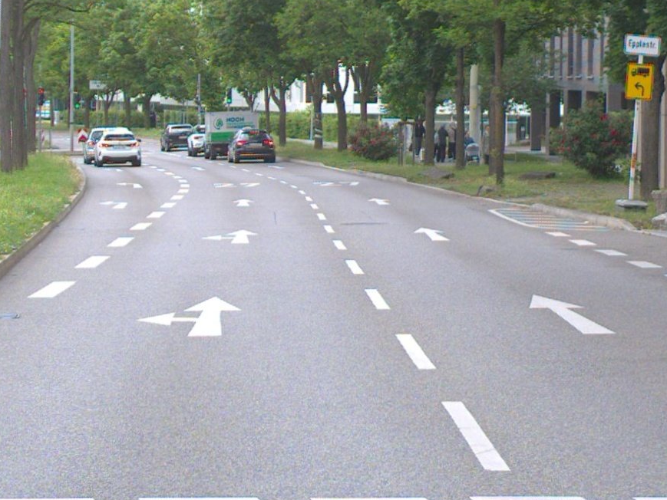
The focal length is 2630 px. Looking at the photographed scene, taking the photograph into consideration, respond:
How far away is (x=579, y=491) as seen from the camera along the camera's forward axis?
11.4 m

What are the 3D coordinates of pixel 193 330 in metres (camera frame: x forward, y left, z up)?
(21.37, 1.14, -0.65)

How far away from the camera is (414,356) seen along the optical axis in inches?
728

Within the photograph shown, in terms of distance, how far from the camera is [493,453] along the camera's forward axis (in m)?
12.8

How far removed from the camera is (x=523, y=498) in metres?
11.2

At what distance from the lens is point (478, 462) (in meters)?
12.5

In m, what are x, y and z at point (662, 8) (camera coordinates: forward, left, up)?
(50.56, -6.31, 4.63)

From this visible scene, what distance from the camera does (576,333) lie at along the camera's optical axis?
819 inches

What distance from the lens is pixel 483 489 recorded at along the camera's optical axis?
11482mm

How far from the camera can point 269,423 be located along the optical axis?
46.3ft

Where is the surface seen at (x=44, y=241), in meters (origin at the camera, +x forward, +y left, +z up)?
(36.61, 4.03, 0.12)

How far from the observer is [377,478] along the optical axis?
11.9 meters
